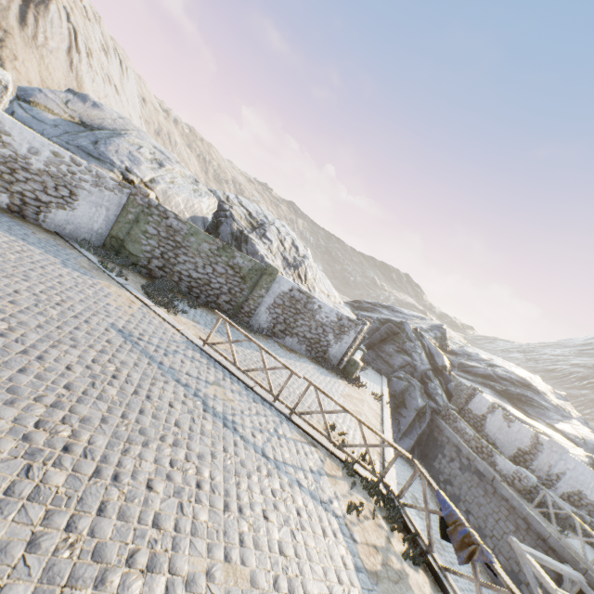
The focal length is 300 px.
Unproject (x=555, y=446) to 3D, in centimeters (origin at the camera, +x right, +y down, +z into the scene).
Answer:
(1302, 755, 1496)

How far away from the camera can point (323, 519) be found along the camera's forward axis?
5734mm

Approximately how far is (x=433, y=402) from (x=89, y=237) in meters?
23.1

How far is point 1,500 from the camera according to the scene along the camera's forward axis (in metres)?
3.25

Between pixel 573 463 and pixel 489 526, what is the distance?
5.30 m

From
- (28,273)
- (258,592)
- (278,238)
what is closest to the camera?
(258,592)

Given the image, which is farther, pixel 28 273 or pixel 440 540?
pixel 440 540

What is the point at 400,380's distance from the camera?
72.1 ft

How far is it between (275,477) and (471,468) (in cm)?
1622

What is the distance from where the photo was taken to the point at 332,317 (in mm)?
15695

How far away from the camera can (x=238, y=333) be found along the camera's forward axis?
12922 millimetres

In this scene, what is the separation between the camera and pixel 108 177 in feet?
38.1

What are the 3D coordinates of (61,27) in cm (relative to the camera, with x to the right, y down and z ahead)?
(-2337, -2678, 2950)

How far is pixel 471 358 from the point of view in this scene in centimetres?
3200

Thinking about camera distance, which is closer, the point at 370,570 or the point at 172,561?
the point at 172,561

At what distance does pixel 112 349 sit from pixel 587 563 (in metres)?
18.0

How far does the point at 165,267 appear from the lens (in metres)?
13.1

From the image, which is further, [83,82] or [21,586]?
[83,82]

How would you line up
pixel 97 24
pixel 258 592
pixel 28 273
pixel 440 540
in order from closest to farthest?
pixel 258 592 → pixel 28 273 → pixel 440 540 → pixel 97 24

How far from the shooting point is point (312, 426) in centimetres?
845

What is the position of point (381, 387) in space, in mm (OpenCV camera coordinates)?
(5486, 5846, 19188)

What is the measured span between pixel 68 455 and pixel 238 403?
13.3ft

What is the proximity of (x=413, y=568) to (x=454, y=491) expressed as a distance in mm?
13861
